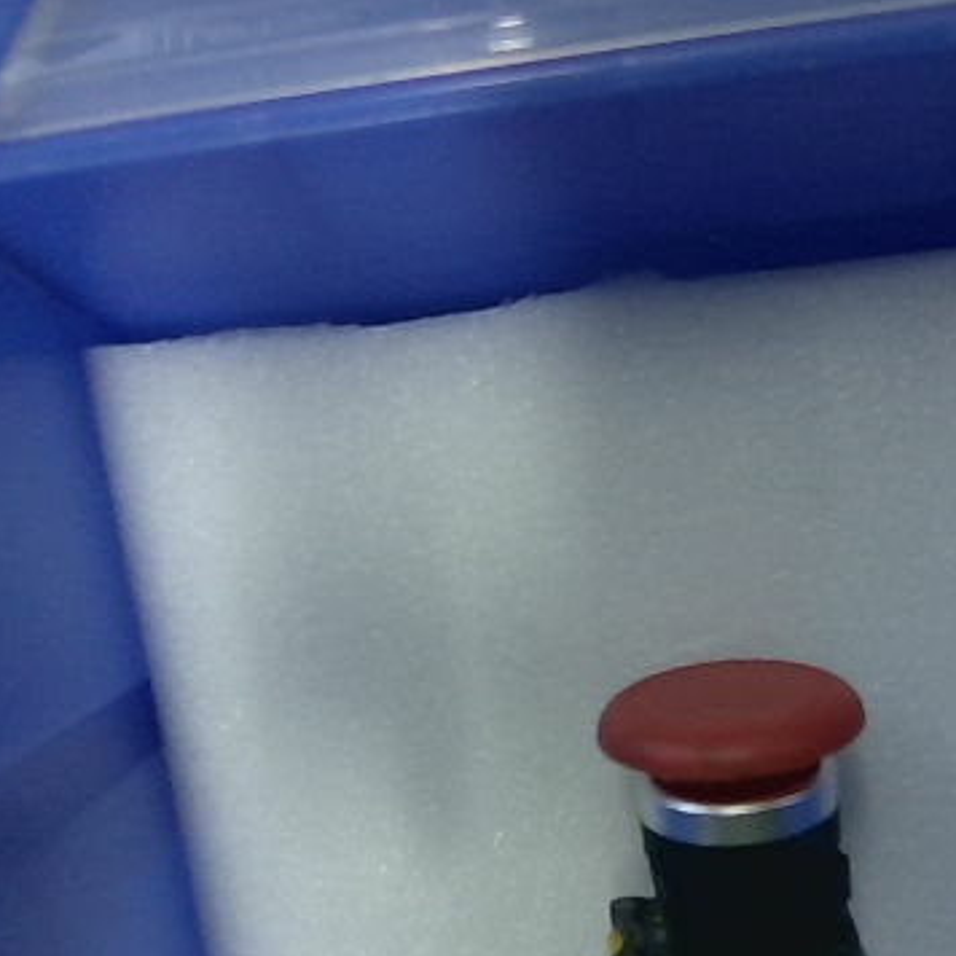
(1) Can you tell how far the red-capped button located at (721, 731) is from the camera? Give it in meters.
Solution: The red-capped button located at (721, 731) sits about 0.169 meters away.
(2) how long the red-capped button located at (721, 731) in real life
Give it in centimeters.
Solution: Best guess, 3.6 centimeters.
